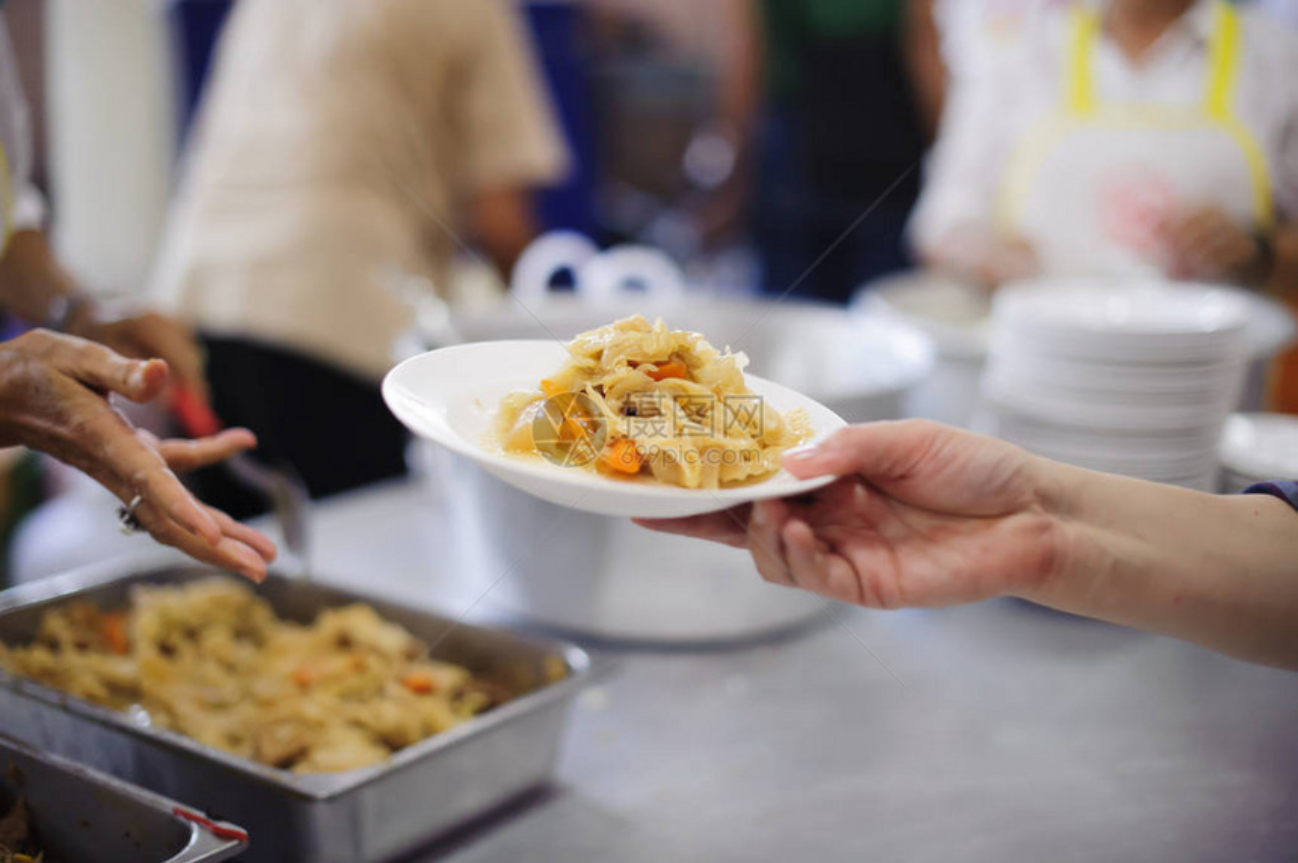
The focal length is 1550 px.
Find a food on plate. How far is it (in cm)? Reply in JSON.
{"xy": [652, 412], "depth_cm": 78.4}
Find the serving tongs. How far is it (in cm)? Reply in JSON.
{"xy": [255, 479], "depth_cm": 104.3}
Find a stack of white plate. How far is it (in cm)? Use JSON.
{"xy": [1119, 374], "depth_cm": 109.5}
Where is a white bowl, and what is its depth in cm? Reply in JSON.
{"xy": [506, 368], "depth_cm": 82.0}
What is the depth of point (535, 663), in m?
1.002
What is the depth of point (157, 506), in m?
0.794
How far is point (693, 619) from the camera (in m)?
1.137
